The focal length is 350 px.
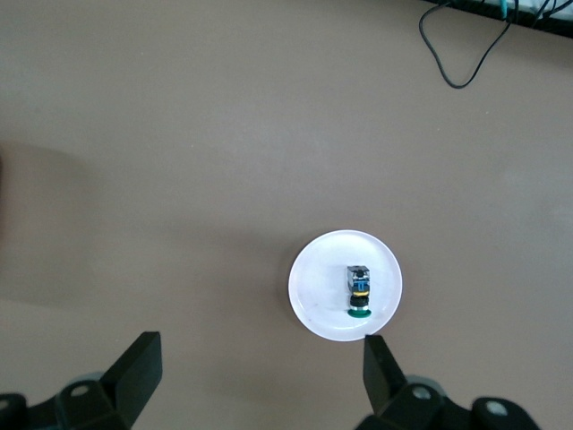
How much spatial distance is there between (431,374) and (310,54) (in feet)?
1.89

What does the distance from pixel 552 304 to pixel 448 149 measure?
32.6 centimetres

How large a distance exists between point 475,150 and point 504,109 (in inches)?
3.18

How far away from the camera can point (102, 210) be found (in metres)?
0.56

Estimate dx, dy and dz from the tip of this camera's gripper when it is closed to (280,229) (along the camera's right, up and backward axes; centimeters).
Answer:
(-0.2, 3.8, -40.6)

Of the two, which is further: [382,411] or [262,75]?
[262,75]

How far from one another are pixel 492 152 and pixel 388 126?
181 millimetres

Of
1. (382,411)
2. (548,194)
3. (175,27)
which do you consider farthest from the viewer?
(548,194)

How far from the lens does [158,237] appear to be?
56.7cm

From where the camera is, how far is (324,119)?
557 mm

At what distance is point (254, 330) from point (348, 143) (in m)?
0.35

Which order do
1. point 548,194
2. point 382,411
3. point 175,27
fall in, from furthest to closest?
point 548,194 → point 175,27 → point 382,411

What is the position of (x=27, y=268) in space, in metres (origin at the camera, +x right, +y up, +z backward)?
(-0.431, -0.085, -0.565)

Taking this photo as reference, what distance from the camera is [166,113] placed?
0.55m

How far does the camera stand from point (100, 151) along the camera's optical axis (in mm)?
553

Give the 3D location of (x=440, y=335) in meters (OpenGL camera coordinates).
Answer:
(0.260, -0.205, -0.592)

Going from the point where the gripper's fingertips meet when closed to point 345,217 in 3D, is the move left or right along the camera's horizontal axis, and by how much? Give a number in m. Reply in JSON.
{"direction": "right", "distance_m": 0.103}

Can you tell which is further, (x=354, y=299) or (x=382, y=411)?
(x=354, y=299)

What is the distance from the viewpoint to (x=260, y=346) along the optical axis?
0.58 m

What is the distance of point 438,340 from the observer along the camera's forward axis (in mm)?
592

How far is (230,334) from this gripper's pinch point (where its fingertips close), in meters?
0.45

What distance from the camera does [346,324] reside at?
57.9 cm

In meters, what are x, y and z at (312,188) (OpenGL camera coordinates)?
(0.039, 0.045, -0.566)

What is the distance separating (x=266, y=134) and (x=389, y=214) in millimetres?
239

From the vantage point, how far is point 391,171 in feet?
1.86

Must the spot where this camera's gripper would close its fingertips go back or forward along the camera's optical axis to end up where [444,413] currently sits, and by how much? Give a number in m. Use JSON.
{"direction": "back", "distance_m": 0.064}
